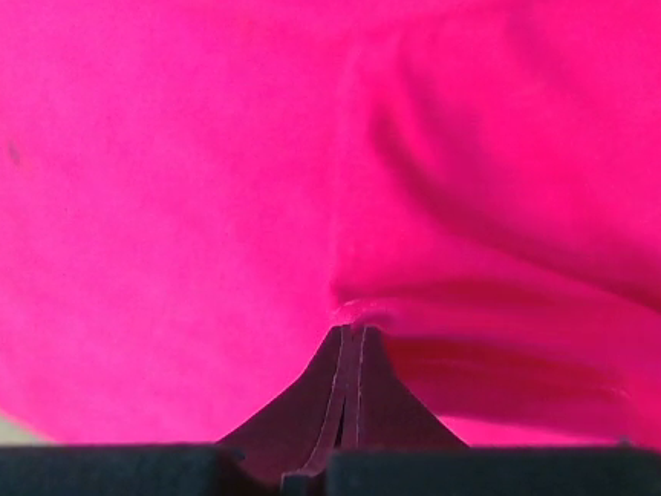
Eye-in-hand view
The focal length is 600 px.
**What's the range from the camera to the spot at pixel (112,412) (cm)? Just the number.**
31.6

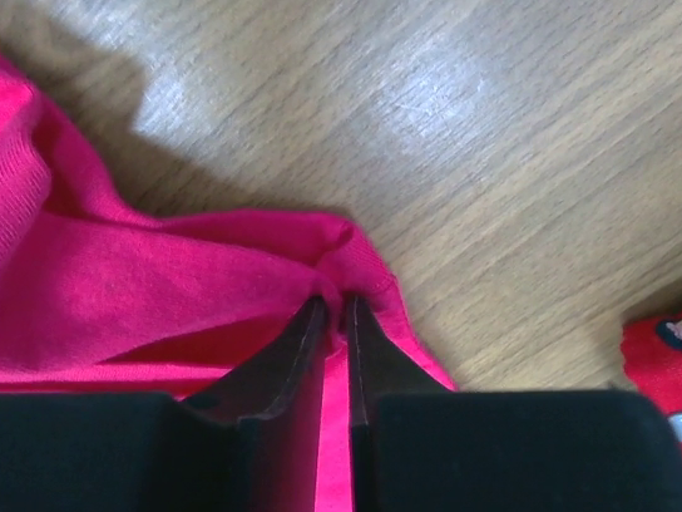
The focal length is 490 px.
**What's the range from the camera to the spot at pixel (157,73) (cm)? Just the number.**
11.7

